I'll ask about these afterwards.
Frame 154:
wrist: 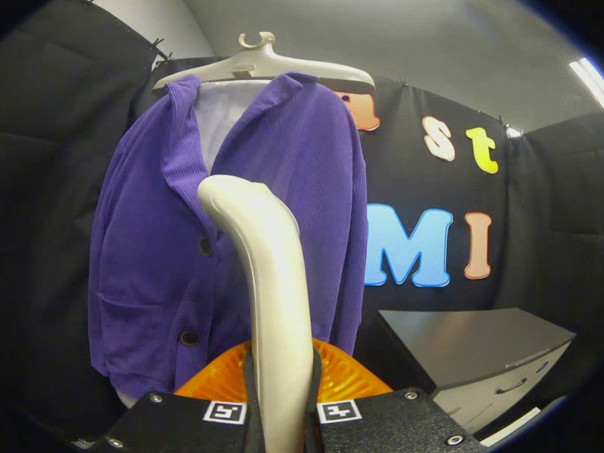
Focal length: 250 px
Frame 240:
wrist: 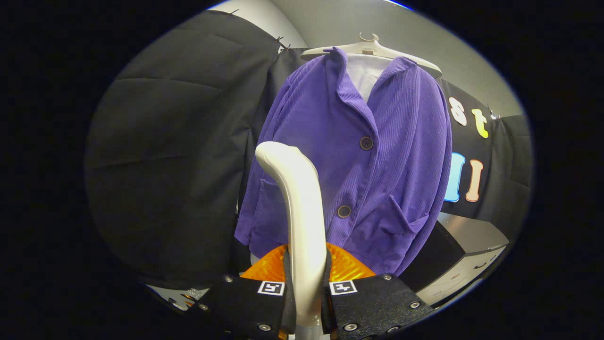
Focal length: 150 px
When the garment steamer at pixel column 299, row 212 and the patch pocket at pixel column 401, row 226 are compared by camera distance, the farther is the patch pocket.
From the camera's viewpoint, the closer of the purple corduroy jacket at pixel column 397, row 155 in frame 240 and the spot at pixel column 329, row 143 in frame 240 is the purple corduroy jacket at pixel column 397, row 155 in frame 240.
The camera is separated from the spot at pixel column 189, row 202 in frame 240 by 52.6 cm.
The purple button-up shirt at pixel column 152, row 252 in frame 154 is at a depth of 26.2 cm.
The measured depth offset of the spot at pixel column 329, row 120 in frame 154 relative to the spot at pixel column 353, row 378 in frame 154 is 19.1 cm.
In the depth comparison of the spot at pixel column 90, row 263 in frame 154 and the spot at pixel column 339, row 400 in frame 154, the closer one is the spot at pixel column 339, row 400 in frame 154.
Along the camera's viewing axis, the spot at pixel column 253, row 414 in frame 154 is 6.0 cm out.
